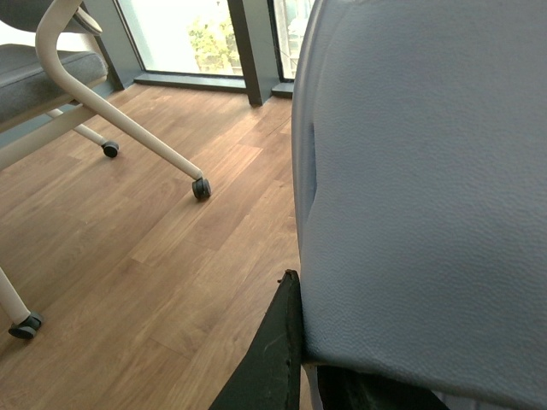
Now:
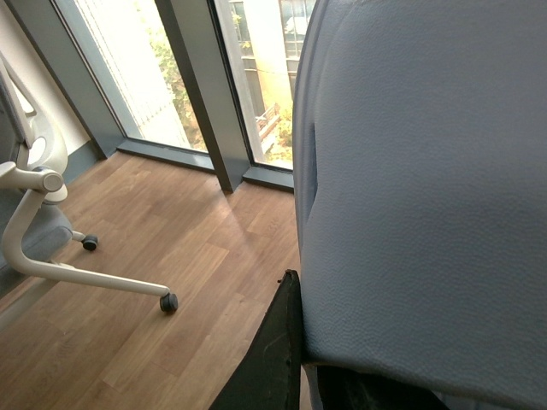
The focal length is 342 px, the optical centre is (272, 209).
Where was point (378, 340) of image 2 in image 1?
on the gripper
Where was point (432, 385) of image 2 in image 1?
on the gripper
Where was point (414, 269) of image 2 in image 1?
on the gripper
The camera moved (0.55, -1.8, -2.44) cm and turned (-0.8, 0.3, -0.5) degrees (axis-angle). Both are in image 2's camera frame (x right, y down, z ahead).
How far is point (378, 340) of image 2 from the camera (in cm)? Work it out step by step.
Same point in image 1: it moves with the camera, so can't triangulate
Estimated depth: about 6.3 cm
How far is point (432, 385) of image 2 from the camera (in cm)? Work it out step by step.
Same point in image 1: it moves with the camera, so can't triangulate
Estimated depth: about 5.8 cm
